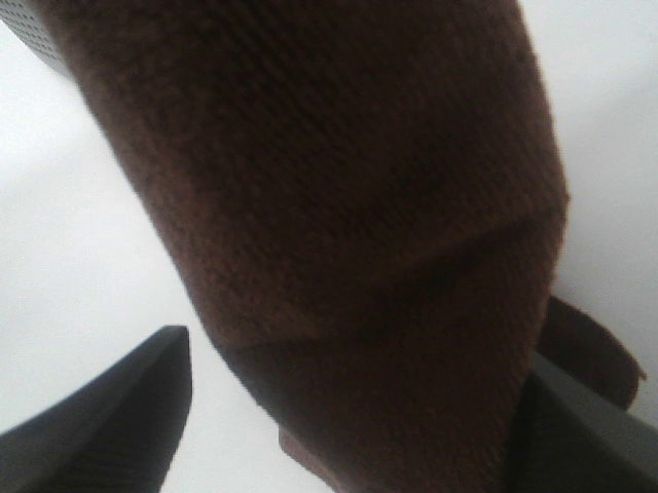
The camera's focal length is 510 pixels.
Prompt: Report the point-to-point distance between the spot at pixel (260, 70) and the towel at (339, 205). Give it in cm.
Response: 2.2 cm

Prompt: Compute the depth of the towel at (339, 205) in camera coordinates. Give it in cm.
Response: I'd say 7.6 cm.

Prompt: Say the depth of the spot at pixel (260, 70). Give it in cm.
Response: Roughly 6.7 cm from the viewpoint.

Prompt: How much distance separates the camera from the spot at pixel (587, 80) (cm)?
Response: It's about 18.4 cm away.

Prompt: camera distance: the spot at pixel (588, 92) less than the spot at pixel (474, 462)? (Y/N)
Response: N

